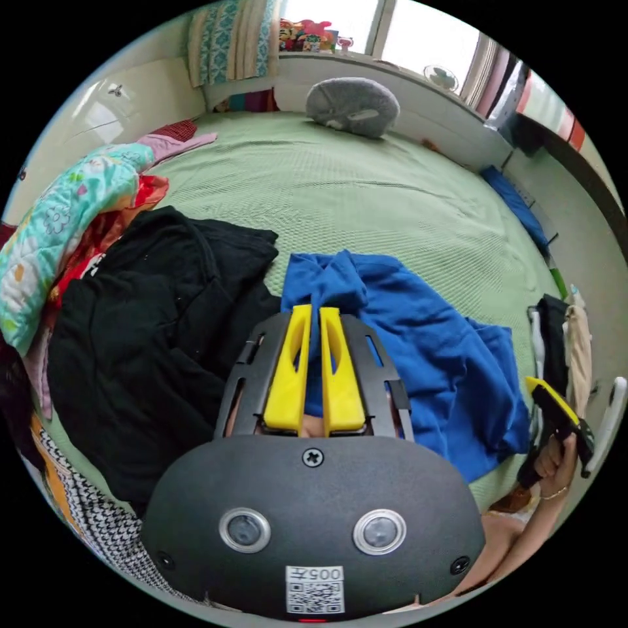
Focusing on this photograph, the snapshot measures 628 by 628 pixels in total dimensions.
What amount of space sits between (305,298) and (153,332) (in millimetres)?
164

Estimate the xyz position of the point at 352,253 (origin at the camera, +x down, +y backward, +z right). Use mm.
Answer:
(-97, -267, 53)

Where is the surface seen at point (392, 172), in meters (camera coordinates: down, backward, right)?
(-0.469, -0.455, 0.245)

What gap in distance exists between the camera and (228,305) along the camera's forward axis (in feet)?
0.559

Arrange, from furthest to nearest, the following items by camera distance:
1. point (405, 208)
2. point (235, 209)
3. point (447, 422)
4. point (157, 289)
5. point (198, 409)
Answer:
1. point (405, 208)
2. point (235, 209)
3. point (447, 422)
4. point (157, 289)
5. point (198, 409)

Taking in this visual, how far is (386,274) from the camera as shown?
23.1cm

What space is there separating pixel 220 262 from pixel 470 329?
13.48 inches

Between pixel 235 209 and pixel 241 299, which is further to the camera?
pixel 235 209

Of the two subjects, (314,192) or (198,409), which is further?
(314,192)

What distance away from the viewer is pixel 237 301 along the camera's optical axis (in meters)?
0.192

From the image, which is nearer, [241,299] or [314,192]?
[241,299]

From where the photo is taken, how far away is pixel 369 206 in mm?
329

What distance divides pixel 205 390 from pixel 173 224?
278 mm

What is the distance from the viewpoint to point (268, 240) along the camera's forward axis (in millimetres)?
242

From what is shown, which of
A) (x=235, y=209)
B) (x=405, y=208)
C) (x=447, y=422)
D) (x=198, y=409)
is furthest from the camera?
(x=405, y=208)

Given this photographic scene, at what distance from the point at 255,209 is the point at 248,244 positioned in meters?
0.121

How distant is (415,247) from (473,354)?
0.213m

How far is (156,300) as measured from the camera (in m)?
0.150

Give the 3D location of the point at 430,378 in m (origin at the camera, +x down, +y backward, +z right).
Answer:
(0.078, -0.198, 0.142)

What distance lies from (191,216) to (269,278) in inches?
9.41

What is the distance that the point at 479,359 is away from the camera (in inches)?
7.20

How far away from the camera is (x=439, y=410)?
0.191 meters

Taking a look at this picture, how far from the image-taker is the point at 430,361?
0.204 meters
